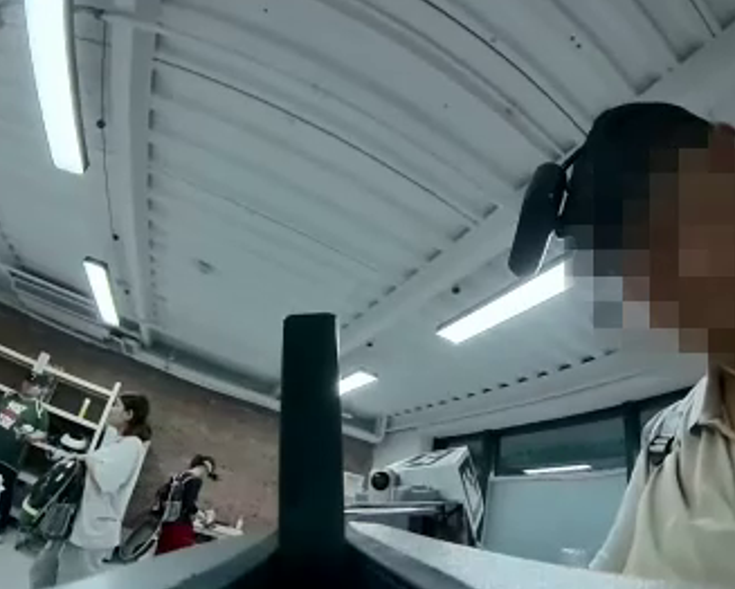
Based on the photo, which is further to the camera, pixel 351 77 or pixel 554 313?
pixel 554 313

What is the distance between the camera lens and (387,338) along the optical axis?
3.233 meters

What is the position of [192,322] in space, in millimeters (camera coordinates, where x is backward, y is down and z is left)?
(-3631, 271, 2005)

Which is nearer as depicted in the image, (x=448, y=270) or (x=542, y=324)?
(x=448, y=270)

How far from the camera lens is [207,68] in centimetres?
144.9

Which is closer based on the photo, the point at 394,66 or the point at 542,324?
the point at 394,66

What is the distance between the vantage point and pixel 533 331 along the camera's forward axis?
9.026ft

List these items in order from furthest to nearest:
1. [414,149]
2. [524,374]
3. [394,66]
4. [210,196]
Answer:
1. [524,374]
2. [210,196]
3. [414,149]
4. [394,66]

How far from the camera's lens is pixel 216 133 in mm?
1746

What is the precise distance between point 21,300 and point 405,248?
15.370 feet

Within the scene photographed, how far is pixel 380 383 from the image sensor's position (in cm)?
410.5

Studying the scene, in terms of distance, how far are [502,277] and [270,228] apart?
1.586m

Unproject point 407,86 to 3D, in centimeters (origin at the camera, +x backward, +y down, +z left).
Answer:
(-146.2, -90.8, -19.3)

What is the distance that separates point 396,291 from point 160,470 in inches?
148.86

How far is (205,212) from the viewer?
7.361 ft

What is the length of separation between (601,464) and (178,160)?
4281mm

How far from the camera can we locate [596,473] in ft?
9.121

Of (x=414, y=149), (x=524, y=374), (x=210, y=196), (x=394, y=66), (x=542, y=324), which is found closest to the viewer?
(x=394, y=66)

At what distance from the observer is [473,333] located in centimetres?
227.4

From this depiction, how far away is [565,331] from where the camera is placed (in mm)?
2674

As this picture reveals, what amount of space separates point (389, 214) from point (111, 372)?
4.132 meters

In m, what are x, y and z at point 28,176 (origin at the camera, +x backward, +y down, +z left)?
(-1.978, -1.119, 2.614)

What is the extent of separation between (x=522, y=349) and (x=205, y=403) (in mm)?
4018
